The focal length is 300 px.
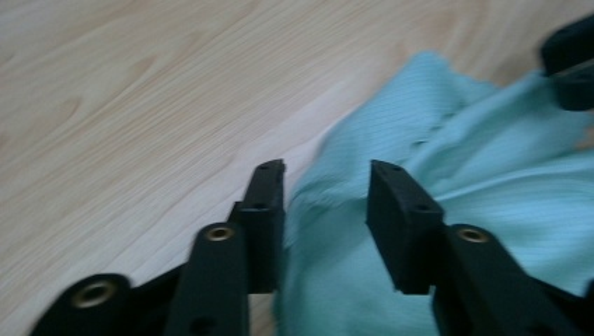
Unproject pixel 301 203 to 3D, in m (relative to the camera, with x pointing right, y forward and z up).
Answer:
(0.003, 0.142, -0.017)

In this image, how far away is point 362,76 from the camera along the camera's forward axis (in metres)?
0.188

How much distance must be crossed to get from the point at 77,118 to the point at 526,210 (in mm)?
237

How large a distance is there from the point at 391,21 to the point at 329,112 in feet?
0.296

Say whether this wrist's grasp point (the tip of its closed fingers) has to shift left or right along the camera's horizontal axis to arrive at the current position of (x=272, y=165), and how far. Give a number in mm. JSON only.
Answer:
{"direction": "left", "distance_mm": 18}

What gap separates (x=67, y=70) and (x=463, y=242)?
236 millimetres

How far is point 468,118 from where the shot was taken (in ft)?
0.544

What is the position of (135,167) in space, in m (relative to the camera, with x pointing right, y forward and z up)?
(-0.086, 0.162, 0.000)

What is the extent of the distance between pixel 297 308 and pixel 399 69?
0.153 meters

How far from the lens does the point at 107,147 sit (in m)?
0.167

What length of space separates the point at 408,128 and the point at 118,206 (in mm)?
158

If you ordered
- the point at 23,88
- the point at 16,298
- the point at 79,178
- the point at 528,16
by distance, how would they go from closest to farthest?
the point at 16,298, the point at 79,178, the point at 23,88, the point at 528,16

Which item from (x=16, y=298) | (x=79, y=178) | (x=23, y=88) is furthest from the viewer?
(x=23, y=88)

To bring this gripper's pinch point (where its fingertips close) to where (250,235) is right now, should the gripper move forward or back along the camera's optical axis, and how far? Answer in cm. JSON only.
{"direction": "back", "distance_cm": 3.8}

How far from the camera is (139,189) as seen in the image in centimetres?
15.6

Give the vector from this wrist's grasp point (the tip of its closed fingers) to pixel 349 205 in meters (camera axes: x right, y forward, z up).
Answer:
(0.014, 0.029, -0.011)

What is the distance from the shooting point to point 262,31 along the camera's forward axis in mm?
206

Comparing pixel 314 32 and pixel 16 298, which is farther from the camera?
pixel 314 32

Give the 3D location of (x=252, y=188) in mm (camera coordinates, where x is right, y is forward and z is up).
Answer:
(-12, 85, -6)

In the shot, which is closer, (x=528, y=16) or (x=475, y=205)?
(x=475, y=205)

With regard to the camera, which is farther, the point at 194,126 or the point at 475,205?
the point at 194,126

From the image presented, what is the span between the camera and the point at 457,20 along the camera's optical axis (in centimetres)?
21.0

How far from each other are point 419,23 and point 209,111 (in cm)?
15.6

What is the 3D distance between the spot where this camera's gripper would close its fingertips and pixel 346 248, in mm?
31

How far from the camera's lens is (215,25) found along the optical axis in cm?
21.0

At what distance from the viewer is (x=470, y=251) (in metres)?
0.062

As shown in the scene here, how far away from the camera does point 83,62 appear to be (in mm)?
196
